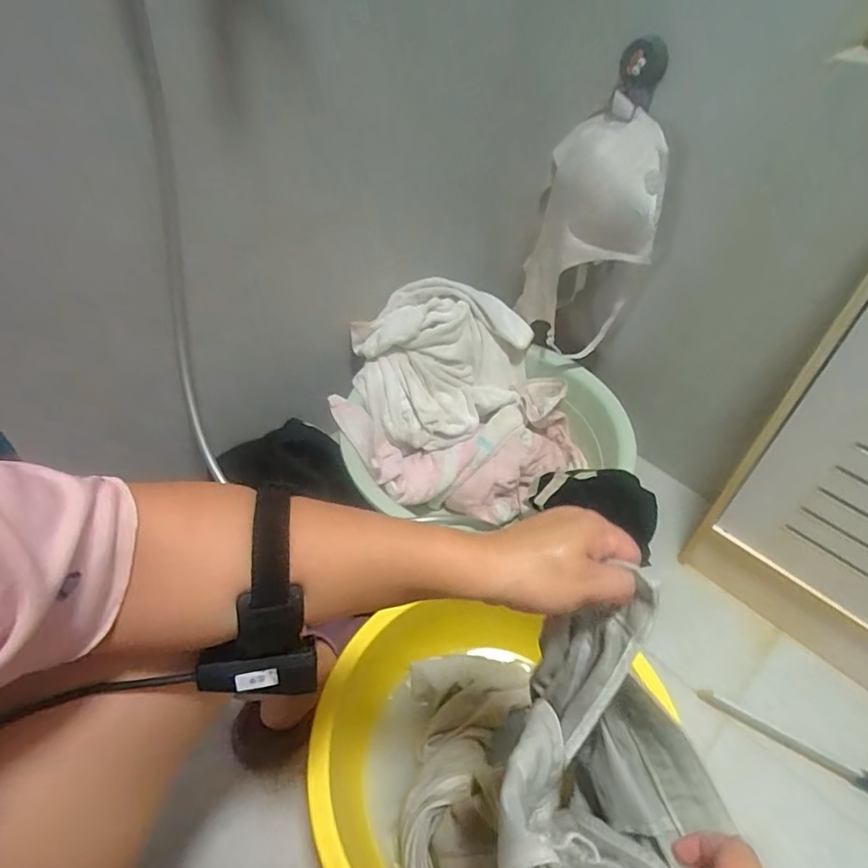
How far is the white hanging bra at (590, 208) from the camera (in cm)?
83.4
